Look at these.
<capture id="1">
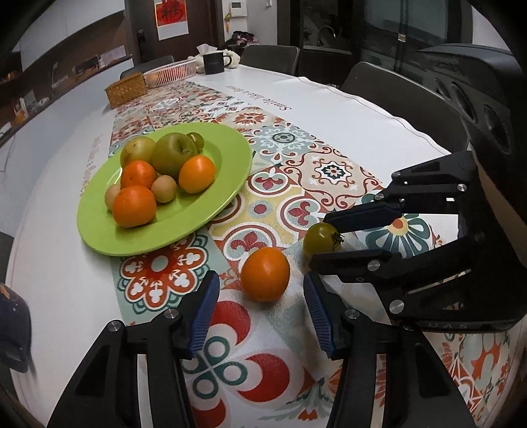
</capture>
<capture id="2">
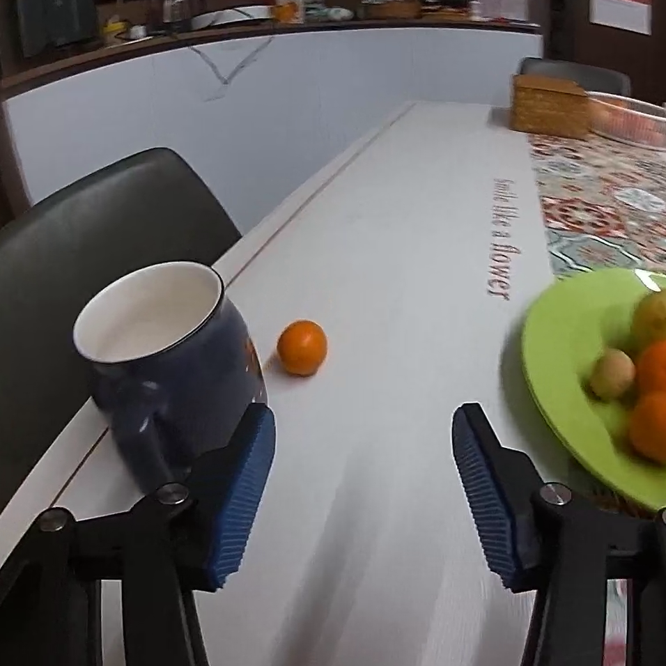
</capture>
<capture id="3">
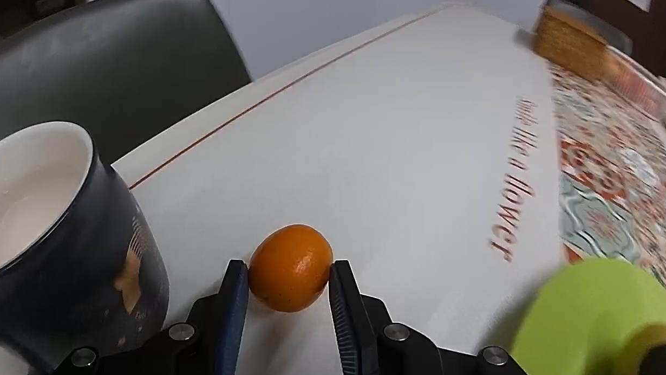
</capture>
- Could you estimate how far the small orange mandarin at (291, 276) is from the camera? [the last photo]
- About 11.4cm from the camera.
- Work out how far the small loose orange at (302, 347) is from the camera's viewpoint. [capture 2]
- Estimated at 24.9cm.
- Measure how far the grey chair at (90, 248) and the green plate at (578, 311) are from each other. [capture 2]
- approx 39.4cm
